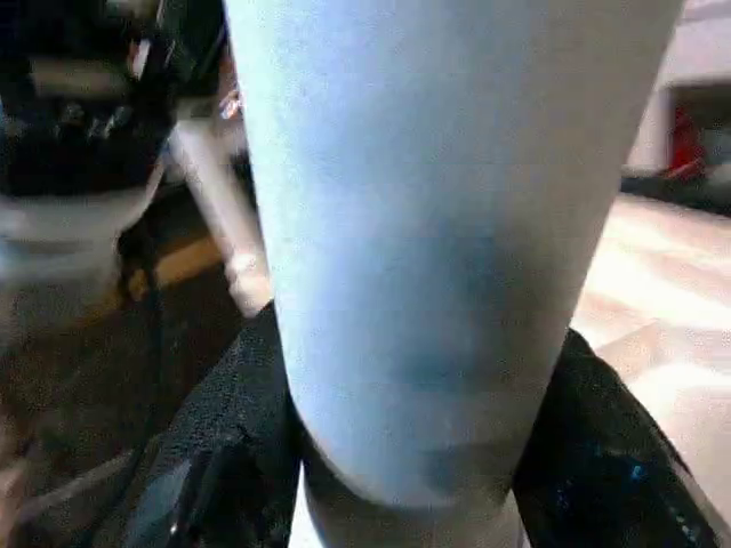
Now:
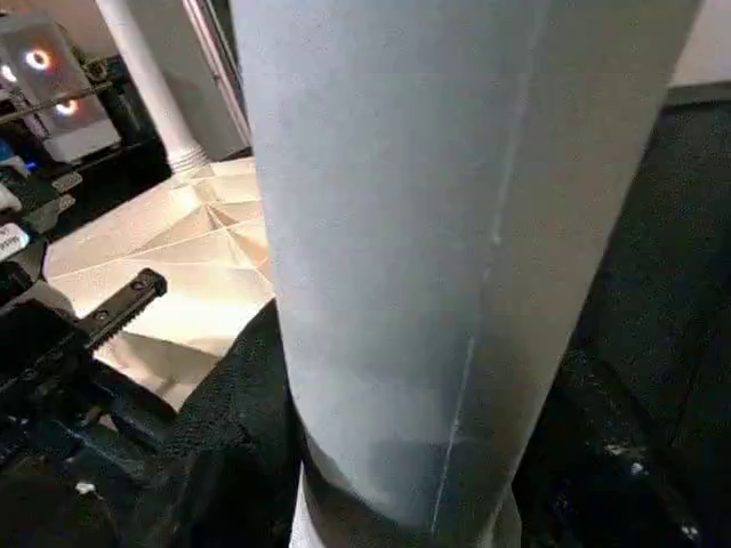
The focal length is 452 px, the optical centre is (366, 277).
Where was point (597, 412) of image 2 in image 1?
on the gripper
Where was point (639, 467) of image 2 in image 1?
on the gripper
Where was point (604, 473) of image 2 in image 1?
on the gripper
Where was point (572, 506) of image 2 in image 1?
on the gripper
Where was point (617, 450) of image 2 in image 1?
on the gripper
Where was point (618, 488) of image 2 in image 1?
on the gripper
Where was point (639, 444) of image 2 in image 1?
on the gripper
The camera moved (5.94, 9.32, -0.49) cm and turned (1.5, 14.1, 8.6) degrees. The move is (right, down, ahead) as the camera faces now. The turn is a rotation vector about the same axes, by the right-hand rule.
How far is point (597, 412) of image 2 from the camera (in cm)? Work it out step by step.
In image 1: it moves with the camera, so can't triangulate
Estimated depth ~ 6.6 cm
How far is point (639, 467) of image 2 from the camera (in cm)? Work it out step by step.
In image 1: it moves with the camera, so can't triangulate
Estimated depth ~ 5.9 cm
